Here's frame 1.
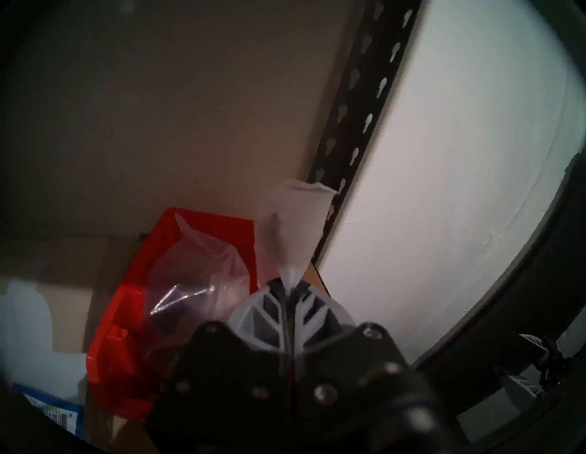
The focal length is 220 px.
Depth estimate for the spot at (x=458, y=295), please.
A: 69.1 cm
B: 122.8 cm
A: 69.1 cm
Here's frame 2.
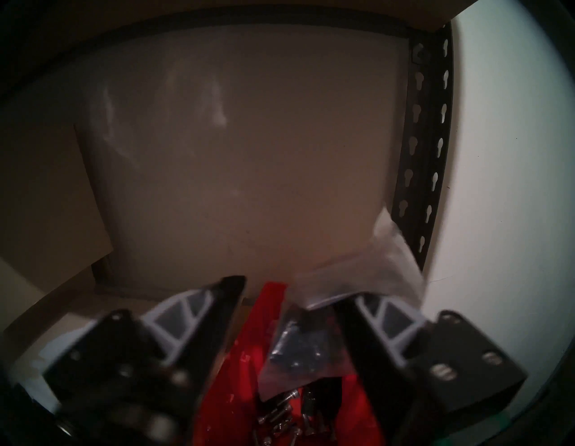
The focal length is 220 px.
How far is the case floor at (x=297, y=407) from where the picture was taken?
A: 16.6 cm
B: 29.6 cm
A: 16.6 cm
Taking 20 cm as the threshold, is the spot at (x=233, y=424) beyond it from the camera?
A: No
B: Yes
A: No
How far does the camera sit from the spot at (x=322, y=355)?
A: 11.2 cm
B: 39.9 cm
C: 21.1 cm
A: 11.2 cm
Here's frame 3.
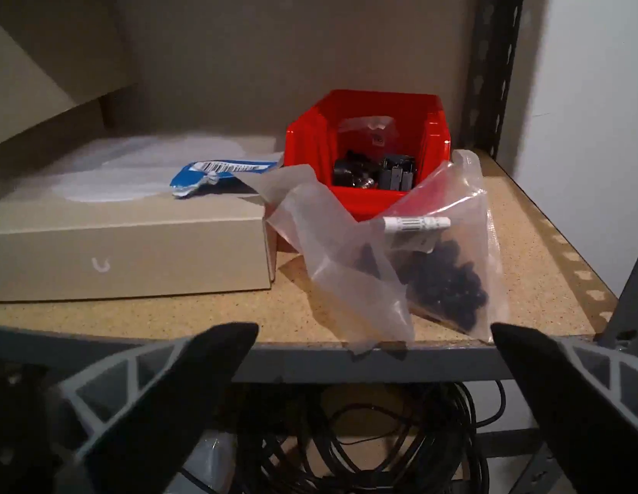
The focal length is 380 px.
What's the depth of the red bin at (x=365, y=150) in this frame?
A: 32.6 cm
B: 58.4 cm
A: 32.6 cm
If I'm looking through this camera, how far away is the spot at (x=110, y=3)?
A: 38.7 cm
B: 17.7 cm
A: 38.7 cm
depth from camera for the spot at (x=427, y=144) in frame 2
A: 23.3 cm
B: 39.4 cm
A: 23.3 cm
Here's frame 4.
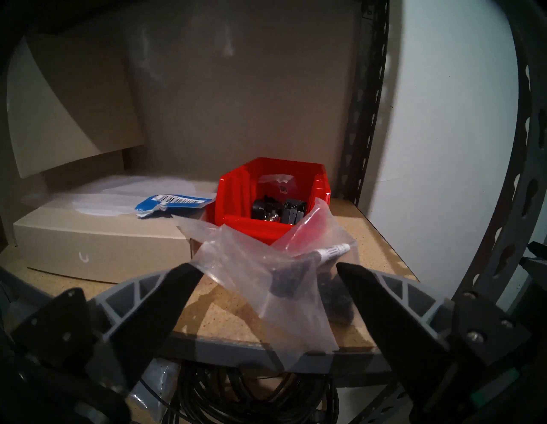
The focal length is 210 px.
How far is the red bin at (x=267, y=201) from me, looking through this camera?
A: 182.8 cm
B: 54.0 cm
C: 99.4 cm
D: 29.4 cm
D: 29.4 cm
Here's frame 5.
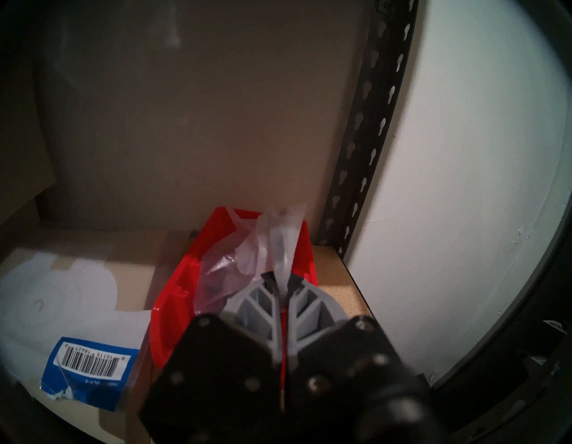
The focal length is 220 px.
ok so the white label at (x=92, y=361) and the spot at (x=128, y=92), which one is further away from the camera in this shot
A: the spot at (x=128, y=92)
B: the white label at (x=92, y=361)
A: the spot at (x=128, y=92)
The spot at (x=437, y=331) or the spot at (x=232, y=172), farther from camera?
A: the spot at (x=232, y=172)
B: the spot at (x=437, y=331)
B: the spot at (x=437, y=331)
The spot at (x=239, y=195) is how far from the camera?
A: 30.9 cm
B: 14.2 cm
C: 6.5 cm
A: 30.9 cm
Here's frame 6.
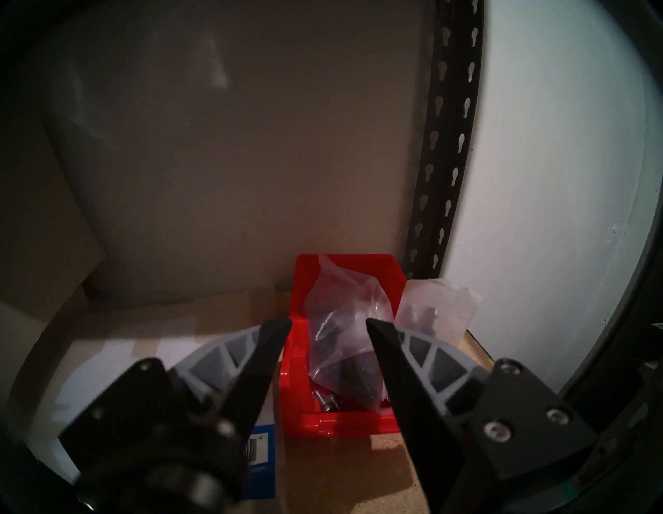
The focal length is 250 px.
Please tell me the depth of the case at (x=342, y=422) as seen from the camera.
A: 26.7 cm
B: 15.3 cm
B: 15.3 cm
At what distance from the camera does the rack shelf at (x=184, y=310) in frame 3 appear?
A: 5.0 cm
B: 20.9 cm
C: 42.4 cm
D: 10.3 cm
B: 20.9 cm
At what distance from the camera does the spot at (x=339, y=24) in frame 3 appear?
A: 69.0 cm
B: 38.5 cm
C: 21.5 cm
B: 38.5 cm
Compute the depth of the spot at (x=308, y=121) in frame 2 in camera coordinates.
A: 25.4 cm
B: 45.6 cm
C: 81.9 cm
A: 25.4 cm
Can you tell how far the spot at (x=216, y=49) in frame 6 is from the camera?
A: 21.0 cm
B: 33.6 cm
A: 21.0 cm
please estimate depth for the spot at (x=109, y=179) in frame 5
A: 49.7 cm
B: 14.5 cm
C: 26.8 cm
C: 26.8 cm
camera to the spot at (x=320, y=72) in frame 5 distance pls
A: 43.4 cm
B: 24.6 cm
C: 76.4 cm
B: 24.6 cm
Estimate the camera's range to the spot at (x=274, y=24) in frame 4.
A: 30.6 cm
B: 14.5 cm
A: 30.6 cm
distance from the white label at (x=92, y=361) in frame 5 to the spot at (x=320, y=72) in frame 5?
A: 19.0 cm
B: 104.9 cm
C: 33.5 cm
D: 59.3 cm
C: 33.5 cm
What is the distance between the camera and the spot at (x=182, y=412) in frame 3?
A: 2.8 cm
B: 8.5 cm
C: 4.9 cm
B: 8.5 cm
